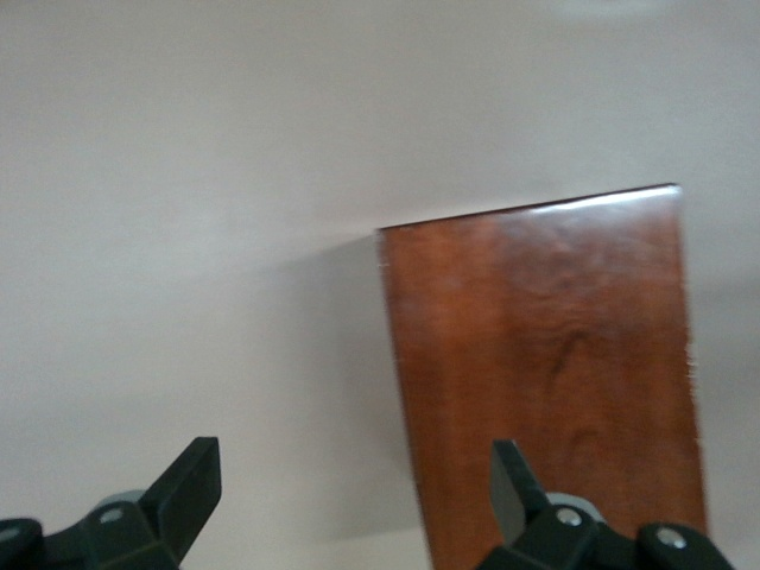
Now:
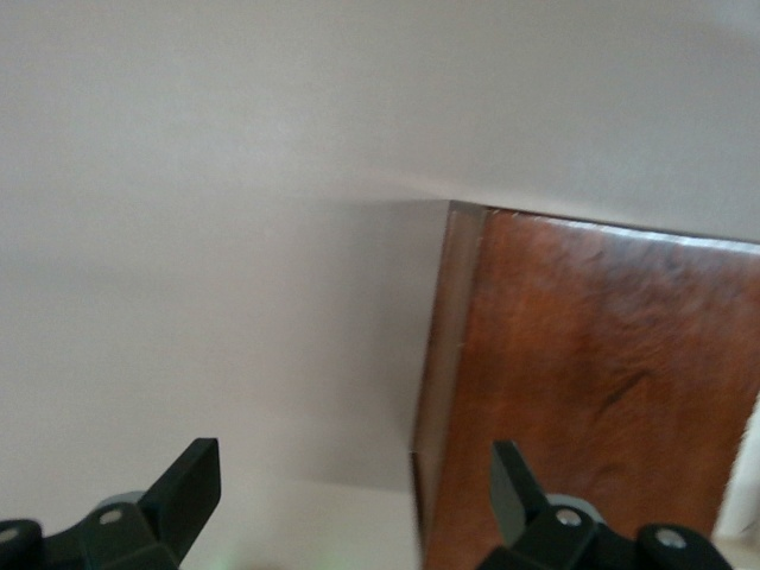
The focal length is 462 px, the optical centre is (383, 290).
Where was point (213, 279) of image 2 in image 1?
[179, 372]
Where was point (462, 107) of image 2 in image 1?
[359, 149]
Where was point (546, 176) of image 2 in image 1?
[454, 186]
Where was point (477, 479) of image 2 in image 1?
[458, 484]
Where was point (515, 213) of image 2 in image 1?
[408, 226]
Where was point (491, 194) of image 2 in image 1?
[409, 217]
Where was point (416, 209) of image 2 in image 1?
[346, 251]
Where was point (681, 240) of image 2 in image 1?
[562, 206]
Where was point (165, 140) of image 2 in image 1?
[102, 258]
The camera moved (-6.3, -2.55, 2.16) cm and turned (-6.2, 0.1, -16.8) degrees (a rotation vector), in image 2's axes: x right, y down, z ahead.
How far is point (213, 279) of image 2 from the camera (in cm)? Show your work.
Match in image 1: (179, 372)
Lens distortion: small
With the camera's turn undone = (179, 372) rotated by (6.2, -0.1, 16.8) degrees = (172, 260)
Disparity in x = 172 - 213 = -41 px
Pixels from centre = 172 - 383 = -211 px
Depth = (focal length * move right - pixels from centre * move ahead) / disparity = (462 * (-6.3) - (-211) * 2.16) / (-41) = (-2910.6 - (-455.76)) / (-41) = -2454.84 / (-41) = 59.9 cm
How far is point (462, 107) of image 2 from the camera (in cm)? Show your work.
Match in image 1: (359, 149)
Lens distortion: small
With the camera's turn undone = (359, 149) rotated by (6.2, -0.1, 16.8) degrees = (408, 92)
Disparity in x = 408 - 462 = -54 px
Pixels from centre = 408 - 383 = 25 px
Depth = (focal length * move right - pixels from centre * move ahead) / disparity = (462 * (-6.3) - 25 * 2.16) / (-54) = (-2910.6 - 54) / (-54) = -2964.6 / (-54) = 54.9 cm
